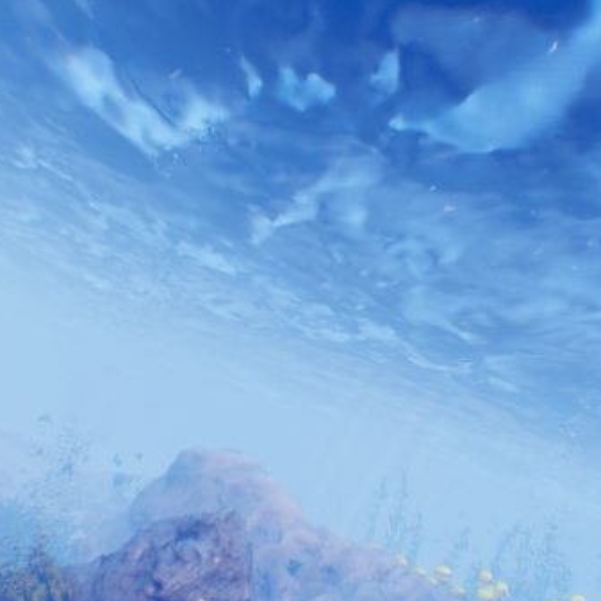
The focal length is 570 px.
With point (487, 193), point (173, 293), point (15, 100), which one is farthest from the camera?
point (173, 293)

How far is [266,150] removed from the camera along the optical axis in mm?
14544

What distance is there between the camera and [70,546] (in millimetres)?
20790

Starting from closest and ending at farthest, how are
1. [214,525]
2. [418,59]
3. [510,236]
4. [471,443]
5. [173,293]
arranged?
[214,525] → [418,59] → [510,236] → [173,293] → [471,443]

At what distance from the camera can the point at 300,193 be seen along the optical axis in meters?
15.9

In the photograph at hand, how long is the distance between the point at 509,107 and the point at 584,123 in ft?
4.13

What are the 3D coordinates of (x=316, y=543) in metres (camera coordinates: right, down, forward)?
(0.52, 7.40, 16.53)

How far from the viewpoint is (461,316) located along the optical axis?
1981 centimetres

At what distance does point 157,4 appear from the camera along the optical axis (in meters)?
11.3

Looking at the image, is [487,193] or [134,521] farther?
[134,521]

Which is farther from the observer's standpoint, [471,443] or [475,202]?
[471,443]

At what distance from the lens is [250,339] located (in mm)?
37569

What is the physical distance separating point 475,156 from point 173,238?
14.8 meters

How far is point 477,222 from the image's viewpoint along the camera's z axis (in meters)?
13.8

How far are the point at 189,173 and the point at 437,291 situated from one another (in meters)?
8.48

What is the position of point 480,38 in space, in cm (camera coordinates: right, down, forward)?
(277, -390, 903)

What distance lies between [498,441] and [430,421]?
514 cm

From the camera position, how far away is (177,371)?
251 ft

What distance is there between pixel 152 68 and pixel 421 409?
101 ft

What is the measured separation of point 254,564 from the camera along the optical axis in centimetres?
1578

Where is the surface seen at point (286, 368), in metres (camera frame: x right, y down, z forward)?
(-0.94, 5.36, 42.94)

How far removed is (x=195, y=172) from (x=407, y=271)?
7019mm

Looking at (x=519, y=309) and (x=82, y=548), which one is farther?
(x=82, y=548)
